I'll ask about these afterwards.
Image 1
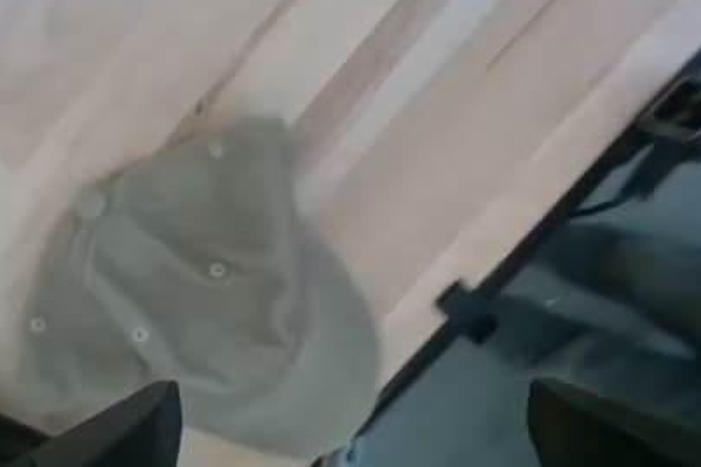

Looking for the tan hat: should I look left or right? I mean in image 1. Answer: left
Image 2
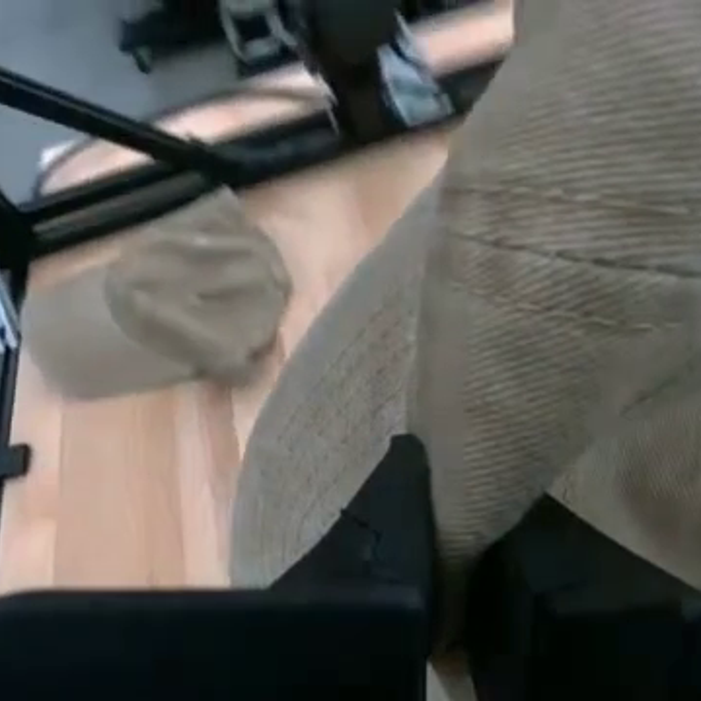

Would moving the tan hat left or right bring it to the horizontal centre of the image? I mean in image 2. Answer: right
